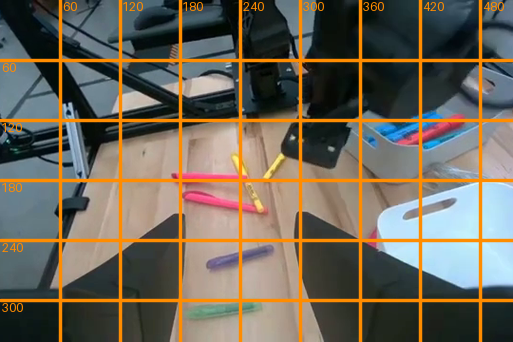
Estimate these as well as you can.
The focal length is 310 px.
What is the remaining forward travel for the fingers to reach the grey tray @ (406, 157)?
28.6 cm
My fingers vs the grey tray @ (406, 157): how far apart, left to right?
24.1 cm to the right
